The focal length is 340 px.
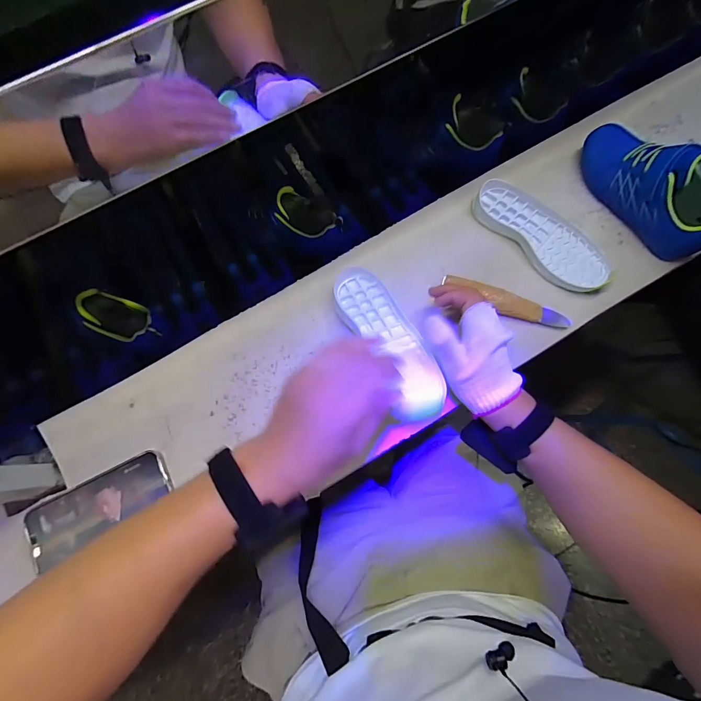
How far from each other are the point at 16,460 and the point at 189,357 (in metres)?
0.261

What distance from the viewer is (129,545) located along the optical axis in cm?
23.7

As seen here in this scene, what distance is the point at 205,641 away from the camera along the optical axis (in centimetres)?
98.8

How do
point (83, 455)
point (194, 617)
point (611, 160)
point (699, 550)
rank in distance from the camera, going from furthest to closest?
1. point (194, 617)
2. point (611, 160)
3. point (83, 455)
4. point (699, 550)

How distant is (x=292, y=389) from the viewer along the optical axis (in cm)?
30.3

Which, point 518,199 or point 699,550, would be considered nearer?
point 699,550

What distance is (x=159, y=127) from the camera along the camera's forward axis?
39.6cm

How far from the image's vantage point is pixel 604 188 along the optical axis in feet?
1.578

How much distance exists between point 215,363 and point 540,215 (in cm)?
49.7

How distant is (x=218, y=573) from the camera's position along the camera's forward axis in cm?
103.5

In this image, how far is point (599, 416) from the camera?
1.073 m

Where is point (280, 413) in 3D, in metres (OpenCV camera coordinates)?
(-0.061, 0.055, 0.298)

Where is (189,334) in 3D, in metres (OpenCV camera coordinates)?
(-0.260, -0.027, 0.553)

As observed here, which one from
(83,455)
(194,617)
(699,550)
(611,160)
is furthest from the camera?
(194,617)

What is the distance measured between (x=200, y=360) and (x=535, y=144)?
1.973ft

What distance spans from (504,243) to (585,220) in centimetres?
12.4

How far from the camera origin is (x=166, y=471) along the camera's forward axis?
0.413m

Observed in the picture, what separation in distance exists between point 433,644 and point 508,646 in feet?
0.261

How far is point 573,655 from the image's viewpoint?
43.5cm

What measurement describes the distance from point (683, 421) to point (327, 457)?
1076 millimetres

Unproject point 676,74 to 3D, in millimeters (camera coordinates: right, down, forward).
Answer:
(515, -436, 543)

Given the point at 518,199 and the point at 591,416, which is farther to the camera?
the point at 591,416

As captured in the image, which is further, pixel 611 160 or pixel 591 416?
pixel 591 416
